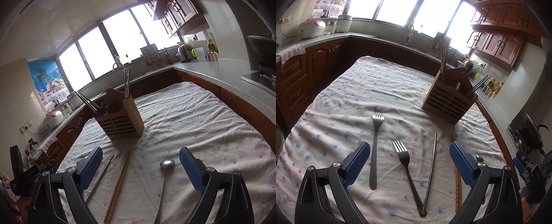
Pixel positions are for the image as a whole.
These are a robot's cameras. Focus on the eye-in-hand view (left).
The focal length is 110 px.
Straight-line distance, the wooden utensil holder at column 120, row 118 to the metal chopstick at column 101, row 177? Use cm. From the wooden utensil holder at column 120, row 118 to the metal chopstick at column 101, row 177 it is 19.7 cm.
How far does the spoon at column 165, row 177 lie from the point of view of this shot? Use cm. From the lens, the spoon at column 165, row 177 is about 20.0 cm away.
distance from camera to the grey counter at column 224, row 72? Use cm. The z-distance from the camera to the grey counter at column 224, row 72 is 40.7 cm.
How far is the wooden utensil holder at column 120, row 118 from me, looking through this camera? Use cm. The z-distance from the camera to the wooden utensil holder at column 120, row 118 is 34.1 cm.
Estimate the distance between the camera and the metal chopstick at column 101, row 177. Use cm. The range from the camera to the metal chopstick at column 101, row 177 is 26.5 cm.
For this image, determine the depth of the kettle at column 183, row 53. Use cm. The kettle at column 183, row 53 sits 110.3 cm from the camera.
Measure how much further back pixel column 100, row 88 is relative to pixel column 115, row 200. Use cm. Behind pixel column 115, row 200, at a greater camera distance, sits pixel column 100, row 88, by 179.4 cm.
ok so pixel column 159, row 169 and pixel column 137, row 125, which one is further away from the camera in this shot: Ranking pixel column 159, row 169 and pixel column 137, row 125 by depth, the farther comes out as pixel column 137, row 125.
